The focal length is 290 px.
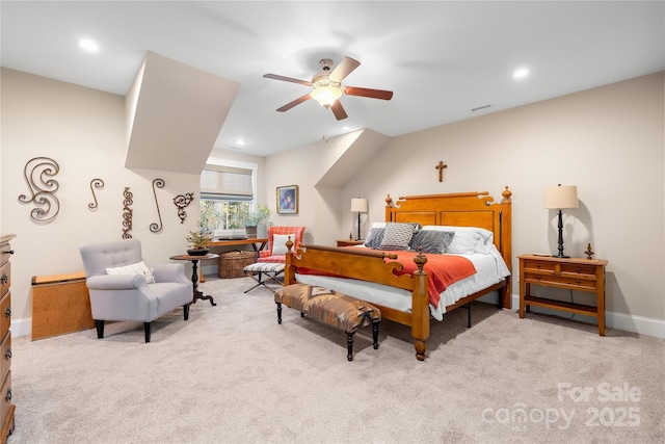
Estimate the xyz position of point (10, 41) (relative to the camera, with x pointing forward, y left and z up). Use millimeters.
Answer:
(2447, 2727, 1533)

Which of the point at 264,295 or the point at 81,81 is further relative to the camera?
the point at 264,295

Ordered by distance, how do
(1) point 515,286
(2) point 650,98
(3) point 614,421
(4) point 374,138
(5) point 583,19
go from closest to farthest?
(3) point 614,421 < (5) point 583,19 < (2) point 650,98 < (1) point 515,286 < (4) point 374,138

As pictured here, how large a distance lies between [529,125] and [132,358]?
504cm

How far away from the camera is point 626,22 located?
2.18 meters

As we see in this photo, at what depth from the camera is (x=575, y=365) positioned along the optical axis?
233 cm

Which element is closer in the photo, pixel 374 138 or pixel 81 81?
pixel 81 81

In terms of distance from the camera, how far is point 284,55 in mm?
2637

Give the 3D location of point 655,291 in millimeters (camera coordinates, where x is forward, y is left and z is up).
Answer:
(2965, -3314, -715)

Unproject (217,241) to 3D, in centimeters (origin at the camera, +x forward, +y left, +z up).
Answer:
(535, 213, -37)

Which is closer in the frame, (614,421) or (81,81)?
(614,421)

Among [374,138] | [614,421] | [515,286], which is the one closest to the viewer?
[614,421]

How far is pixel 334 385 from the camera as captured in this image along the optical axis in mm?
2033

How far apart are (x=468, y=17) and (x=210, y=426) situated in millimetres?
3217

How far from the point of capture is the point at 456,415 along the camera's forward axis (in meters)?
1.74

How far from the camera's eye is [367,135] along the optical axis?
4969 millimetres

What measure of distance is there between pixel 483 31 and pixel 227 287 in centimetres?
467

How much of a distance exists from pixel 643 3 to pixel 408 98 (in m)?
1.99

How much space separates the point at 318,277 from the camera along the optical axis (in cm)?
339

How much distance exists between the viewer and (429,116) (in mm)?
4219

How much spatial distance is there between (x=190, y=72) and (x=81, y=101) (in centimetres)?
148

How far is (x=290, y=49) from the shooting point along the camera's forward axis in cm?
254

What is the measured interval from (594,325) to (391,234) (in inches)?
96.2
